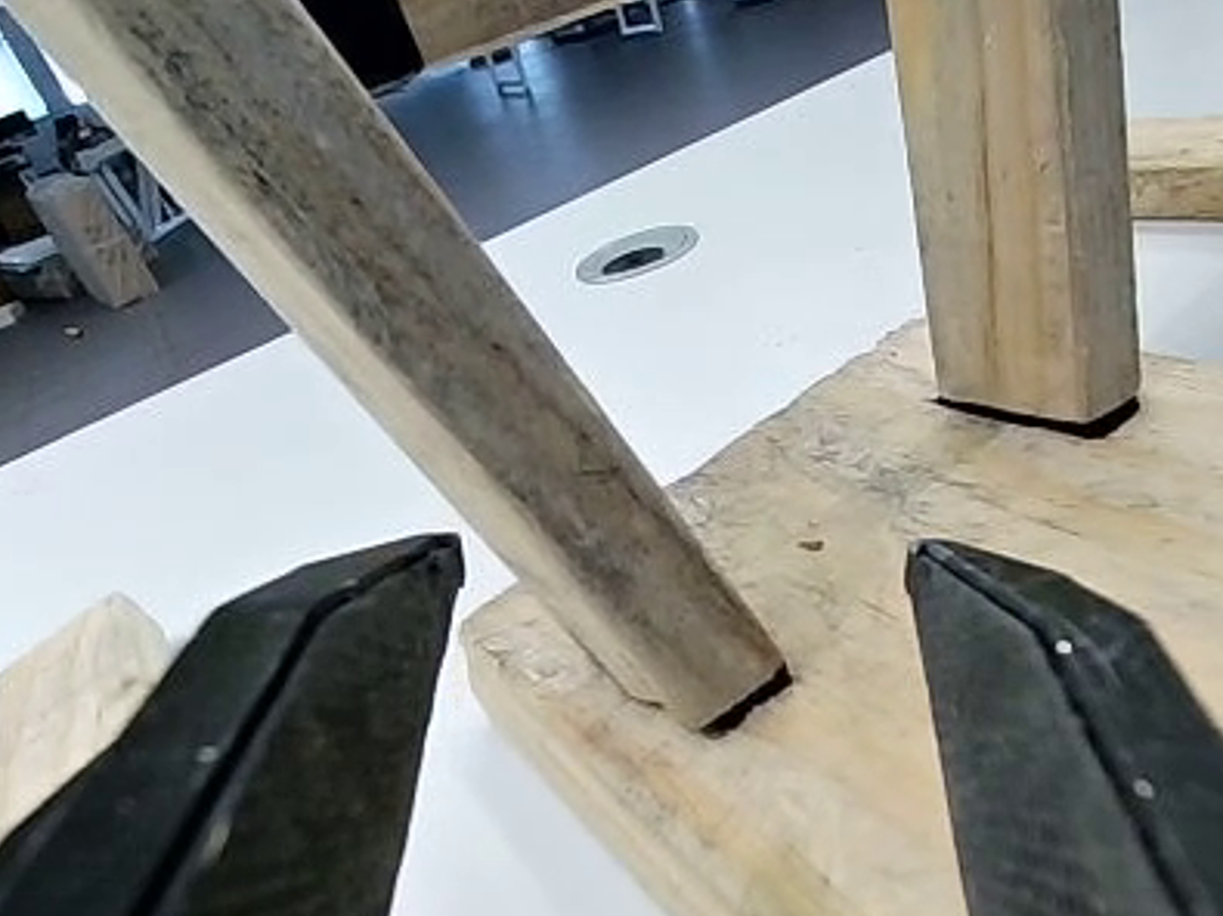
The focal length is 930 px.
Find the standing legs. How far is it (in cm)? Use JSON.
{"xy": [1032, 66], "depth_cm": 15.5}
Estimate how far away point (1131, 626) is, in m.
0.072
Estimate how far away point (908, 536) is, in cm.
16.7
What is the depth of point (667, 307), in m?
0.365
